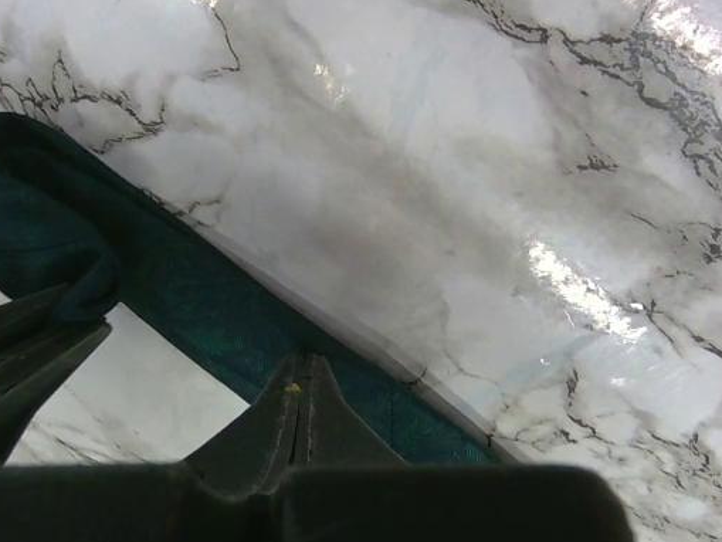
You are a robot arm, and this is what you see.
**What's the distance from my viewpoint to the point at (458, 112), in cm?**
I'd estimate 12.5 cm.

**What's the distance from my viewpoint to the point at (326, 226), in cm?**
I'd estimate 14.7 cm.

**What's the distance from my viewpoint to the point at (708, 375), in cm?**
I'd estimate 14.8 cm.

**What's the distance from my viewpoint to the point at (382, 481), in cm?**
I'd estimate 3.3 cm.

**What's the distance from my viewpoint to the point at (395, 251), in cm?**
I'd estimate 14.7 cm.

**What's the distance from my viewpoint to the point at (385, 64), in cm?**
I'd estimate 12.3 cm.

